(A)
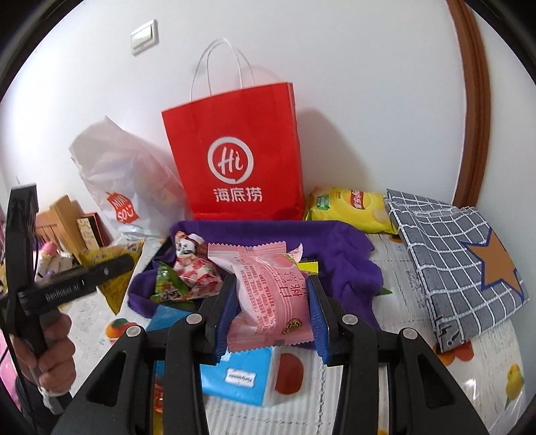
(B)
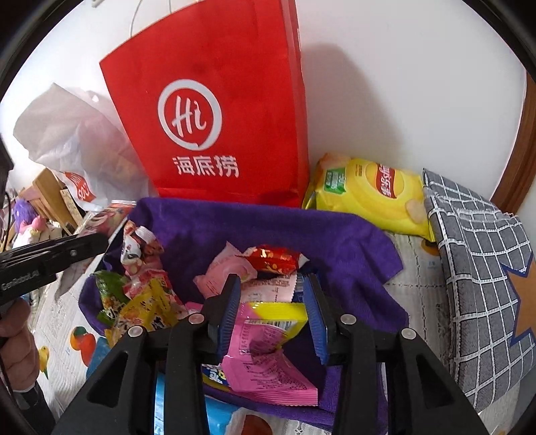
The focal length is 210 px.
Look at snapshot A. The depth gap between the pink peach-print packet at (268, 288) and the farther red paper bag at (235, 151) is 21.5 cm.
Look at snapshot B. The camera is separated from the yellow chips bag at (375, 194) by 23.4 cm.
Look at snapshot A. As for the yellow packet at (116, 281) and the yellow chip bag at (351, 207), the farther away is the yellow chip bag.
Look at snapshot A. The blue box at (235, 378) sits 14.5 cm from the camera.
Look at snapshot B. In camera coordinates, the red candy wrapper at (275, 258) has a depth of 17.9 cm.
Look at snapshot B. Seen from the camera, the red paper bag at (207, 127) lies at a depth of 18.4 cm.
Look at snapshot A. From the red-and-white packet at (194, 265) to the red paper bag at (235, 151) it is 19.1 cm.
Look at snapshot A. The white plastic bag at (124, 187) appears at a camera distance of 33.3 cm.
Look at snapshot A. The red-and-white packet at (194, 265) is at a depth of 29.7 cm.
